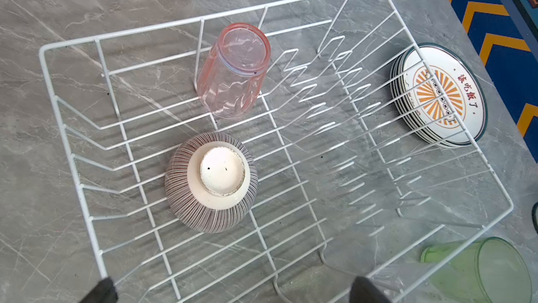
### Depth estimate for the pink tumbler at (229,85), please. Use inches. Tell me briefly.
Depth: 12.8 inches.

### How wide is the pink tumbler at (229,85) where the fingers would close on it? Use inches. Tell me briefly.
Something like 2.7 inches.

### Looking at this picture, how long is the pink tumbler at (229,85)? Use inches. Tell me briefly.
Best guess, 4.4 inches.

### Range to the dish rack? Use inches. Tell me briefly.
The camera is 17.1 inches from the dish rack.

